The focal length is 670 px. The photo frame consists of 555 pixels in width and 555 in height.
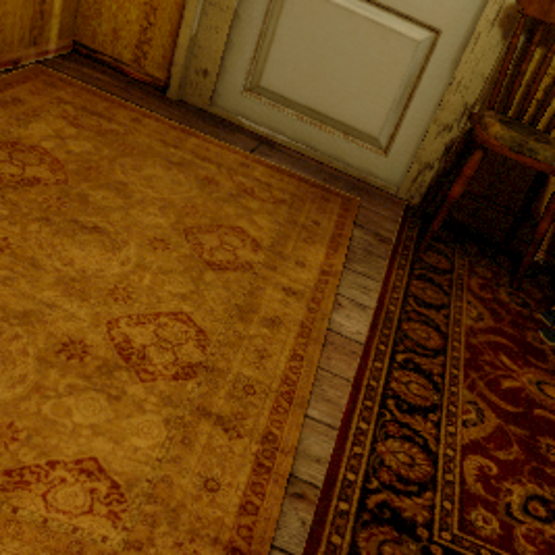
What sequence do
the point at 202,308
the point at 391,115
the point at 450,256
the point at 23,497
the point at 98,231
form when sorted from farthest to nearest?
the point at 391,115, the point at 450,256, the point at 98,231, the point at 202,308, the point at 23,497

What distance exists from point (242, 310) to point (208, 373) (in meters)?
0.36

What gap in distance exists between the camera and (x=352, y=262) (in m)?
2.74

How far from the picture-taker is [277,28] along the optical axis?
345 centimetres

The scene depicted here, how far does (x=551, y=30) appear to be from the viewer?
3.09 m

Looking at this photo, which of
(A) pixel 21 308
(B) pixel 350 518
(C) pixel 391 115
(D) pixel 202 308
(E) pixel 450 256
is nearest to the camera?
(B) pixel 350 518

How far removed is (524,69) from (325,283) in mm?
1392

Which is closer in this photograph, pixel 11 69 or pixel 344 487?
pixel 344 487

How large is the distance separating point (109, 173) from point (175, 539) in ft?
5.46

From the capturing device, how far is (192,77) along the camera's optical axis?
361cm

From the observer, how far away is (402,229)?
3191 mm

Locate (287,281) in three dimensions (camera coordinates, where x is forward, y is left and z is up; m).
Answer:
(2.40, -0.04, -0.03)

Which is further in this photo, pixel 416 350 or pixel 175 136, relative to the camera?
pixel 175 136

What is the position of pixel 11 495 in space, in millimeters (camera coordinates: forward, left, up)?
(1299, 528, -441)

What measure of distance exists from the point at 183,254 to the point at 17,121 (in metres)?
0.97

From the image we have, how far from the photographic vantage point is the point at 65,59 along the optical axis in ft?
11.8

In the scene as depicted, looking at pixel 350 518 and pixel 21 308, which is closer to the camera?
pixel 350 518

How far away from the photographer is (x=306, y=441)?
1.73 m

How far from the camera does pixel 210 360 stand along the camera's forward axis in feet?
6.14

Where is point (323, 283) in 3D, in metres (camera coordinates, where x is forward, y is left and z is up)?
(2.47, -0.17, -0.04)

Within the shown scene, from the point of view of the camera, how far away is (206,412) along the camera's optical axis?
168cm

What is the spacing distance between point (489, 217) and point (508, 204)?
110 millimetres

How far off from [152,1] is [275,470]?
2701 mm
